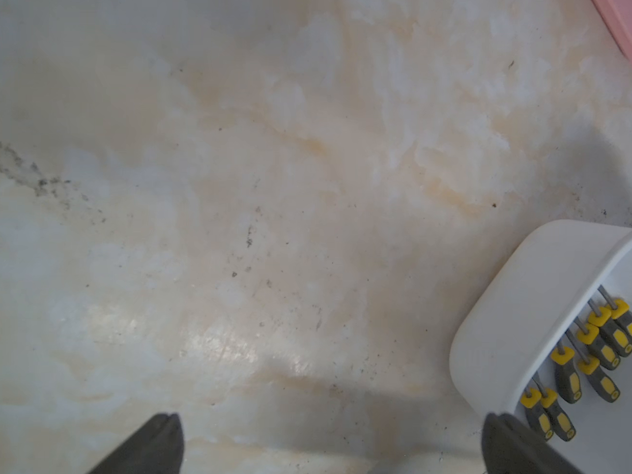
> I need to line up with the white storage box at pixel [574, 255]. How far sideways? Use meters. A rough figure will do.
right: 0.15
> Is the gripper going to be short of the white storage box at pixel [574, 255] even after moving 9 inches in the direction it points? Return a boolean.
False
